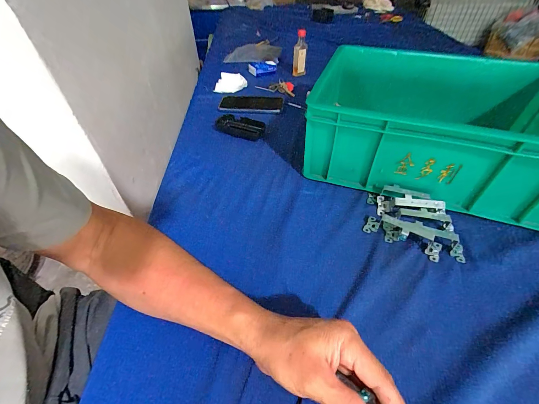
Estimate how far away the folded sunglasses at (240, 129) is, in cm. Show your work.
Edge pixels: (215, 121), (264, 133)
Real size ≈ 11.7 cm
Size in the image = √((264 - 215)² + (133 - 121)²) = 50 px
Focal length ≈ 260 px
Distance = focal length · real size / size in the image = 260 · 11.7 / 50 = 60.8 cm
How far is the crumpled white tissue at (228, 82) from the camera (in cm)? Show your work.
Edge pixels: (216, 83), (247, 85)
Real size ≈ 9.0 cm
Size in the image = √((247 - 216)² + (85 - 83)²) = 31 px
Distance = focal length · real size / size in the image = 260 · 9.0 / 31 = 75.5 cm
